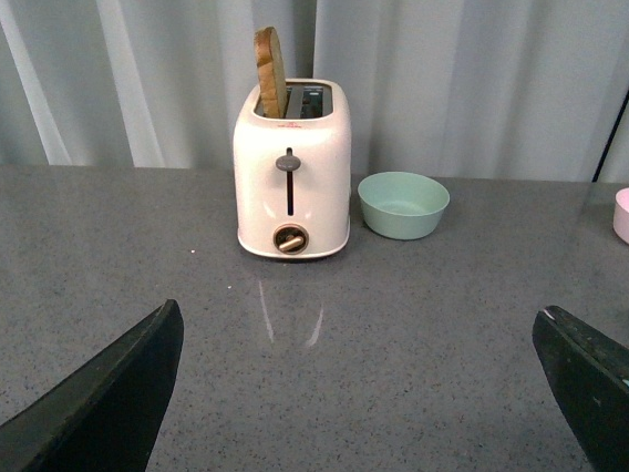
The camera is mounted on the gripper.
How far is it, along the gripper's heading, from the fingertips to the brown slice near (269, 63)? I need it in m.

Approximately 0.424 m

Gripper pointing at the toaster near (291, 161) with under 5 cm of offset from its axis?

No

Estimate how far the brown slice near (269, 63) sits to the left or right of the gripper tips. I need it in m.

0.057 m left

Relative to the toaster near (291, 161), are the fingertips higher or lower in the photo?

Lower

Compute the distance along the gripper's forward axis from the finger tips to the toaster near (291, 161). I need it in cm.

Approximately 32.5 cm

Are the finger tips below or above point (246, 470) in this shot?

Above

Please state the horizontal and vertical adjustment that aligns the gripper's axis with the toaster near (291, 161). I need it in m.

0.031 m left, then 0.091 m down

